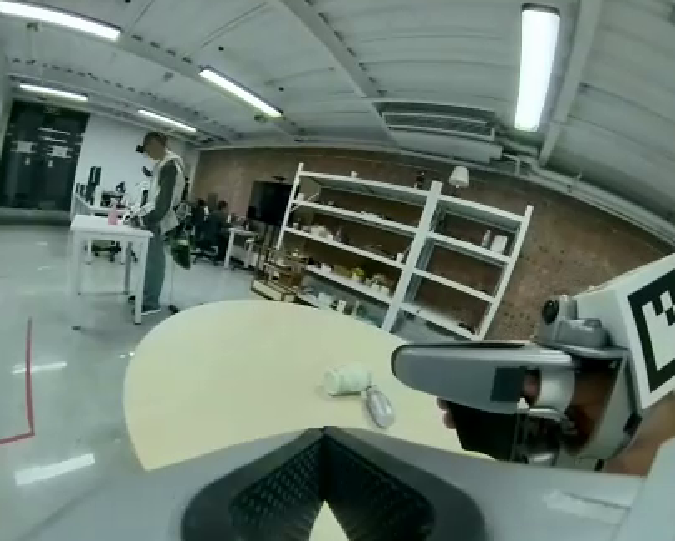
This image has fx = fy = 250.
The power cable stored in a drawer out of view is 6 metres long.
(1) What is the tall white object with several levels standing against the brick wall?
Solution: It is a shelving unit.
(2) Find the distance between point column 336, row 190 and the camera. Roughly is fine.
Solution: 3.9 metres
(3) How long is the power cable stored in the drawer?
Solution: The power cable is 6 metres long.
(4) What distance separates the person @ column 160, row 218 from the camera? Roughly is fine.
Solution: 1.7 metres
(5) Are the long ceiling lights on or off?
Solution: Switched on
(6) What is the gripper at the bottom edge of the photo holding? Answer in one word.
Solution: Nothing
